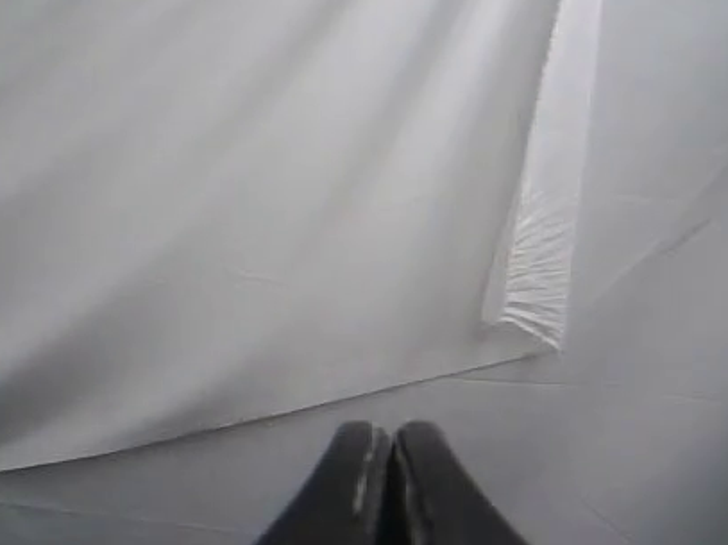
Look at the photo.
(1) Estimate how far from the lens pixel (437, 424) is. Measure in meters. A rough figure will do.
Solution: 1.15 meters.
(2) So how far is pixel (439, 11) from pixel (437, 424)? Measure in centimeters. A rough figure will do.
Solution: 52 centimeters.
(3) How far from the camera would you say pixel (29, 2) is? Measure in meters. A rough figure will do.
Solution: 1.15 meters.
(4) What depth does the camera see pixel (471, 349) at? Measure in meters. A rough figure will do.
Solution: 1.11 meters.
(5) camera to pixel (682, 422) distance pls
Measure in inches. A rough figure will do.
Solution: 42 inches.
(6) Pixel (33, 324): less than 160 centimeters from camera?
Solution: Yep.
